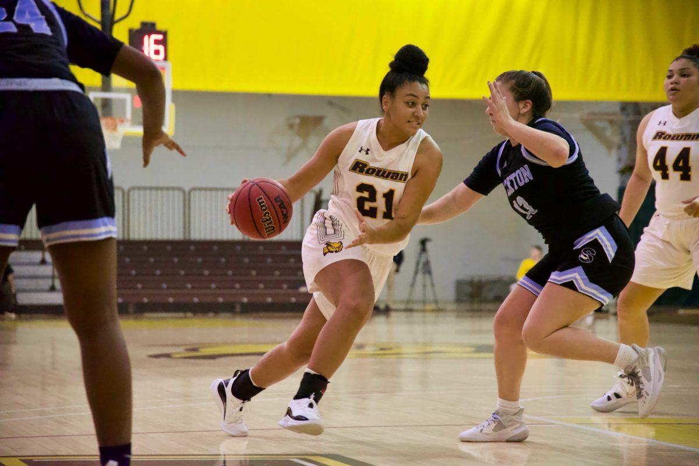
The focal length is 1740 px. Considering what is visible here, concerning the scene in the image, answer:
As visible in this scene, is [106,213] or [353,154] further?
[353,154]

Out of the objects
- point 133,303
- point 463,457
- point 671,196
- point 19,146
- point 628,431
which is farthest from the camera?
point 133,303

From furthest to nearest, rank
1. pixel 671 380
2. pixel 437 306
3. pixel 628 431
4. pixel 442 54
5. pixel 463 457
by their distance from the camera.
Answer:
pixel 437 306, pixel 442 54, pixel 671 380, pixel 628 431, pixel 463 457

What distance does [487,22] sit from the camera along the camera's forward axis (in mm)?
23415

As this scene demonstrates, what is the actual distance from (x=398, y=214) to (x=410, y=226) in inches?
3.7

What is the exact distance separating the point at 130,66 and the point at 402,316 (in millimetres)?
25271

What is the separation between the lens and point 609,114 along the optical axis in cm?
3435

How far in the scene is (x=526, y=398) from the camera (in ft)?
36.3

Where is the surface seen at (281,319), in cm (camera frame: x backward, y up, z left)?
(-2908, -144, 115)

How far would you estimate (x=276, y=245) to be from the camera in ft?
113

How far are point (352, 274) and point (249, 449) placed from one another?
0.90m

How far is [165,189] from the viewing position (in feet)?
119

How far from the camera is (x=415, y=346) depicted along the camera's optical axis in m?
18.9

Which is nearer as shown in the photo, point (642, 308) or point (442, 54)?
point (642, 308)

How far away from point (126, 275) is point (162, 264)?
41.1 inches

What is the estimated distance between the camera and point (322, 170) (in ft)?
27.3

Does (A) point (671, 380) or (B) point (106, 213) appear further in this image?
(A) point (671, 380)

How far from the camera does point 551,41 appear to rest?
77.3 feet

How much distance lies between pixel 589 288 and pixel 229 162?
29.9 m

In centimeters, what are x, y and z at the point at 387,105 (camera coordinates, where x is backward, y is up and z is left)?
(-811, 60, -18)

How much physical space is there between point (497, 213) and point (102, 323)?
3631 cm

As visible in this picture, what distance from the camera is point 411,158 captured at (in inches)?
320

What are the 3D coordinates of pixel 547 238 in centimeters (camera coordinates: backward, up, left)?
(-868, -3, -99)
